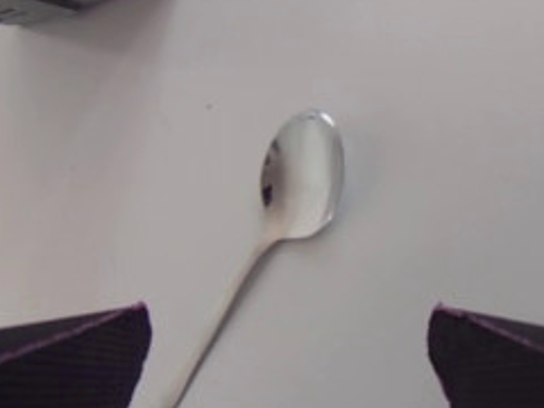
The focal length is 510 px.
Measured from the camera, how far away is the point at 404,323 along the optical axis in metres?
0.142

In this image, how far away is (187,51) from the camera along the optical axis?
0.186m

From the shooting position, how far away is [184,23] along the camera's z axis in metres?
0.187

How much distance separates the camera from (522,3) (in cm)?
12.2

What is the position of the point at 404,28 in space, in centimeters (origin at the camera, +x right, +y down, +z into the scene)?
(3.9, -5.1, 14.1)

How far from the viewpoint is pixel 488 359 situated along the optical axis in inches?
3.23

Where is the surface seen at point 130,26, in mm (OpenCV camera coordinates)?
(-61, -75, 204)

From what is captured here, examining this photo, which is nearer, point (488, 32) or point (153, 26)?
point (488, 32)

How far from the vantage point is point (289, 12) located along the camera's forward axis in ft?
0.531

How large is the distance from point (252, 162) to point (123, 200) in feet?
0.218

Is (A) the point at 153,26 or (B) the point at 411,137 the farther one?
(A) the point at 153,26

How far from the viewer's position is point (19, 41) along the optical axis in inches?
10.17

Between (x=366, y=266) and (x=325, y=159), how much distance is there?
3.4cm

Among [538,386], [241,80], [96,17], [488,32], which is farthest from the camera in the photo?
[96,17]

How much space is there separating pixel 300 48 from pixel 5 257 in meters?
0.209

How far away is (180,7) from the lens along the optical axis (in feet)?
0.616

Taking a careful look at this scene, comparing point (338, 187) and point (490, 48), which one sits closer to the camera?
point (490, 48)

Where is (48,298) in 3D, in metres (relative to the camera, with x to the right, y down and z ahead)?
(-0.113, 0.048, 0.240)

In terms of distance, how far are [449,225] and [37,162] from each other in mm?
202

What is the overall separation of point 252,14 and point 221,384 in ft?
0.434

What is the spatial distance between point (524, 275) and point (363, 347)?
5.3 cm

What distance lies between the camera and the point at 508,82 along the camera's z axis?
0.125 metres

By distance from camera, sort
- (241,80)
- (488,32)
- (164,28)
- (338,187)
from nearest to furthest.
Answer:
1. (488,32)
2. (338,187)
3. (241,80)
4. (164,28)
